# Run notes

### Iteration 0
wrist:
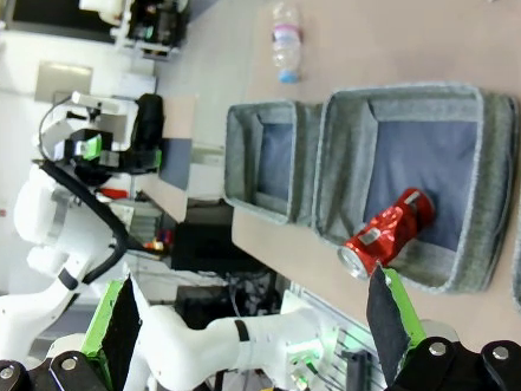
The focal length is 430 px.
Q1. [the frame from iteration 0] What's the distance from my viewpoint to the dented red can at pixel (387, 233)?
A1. about 50 cm

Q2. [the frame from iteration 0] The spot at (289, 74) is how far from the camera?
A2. about 84 cm


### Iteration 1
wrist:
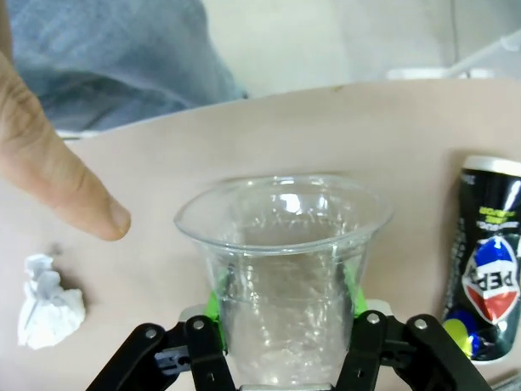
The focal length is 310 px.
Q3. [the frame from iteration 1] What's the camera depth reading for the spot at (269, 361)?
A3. about 10 cm

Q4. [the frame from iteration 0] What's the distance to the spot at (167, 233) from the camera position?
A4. about 201 cm

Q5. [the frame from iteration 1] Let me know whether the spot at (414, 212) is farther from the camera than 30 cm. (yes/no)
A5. no

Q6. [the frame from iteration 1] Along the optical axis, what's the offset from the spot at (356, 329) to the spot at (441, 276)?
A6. about 7 cm

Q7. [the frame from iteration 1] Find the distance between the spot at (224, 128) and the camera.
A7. about 17 cm

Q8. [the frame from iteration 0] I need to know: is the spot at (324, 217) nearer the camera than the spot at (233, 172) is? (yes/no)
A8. yes

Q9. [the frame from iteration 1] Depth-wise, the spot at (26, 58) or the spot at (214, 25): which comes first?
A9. the spot at (26, 58)

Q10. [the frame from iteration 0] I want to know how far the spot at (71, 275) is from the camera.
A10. about 75 cm

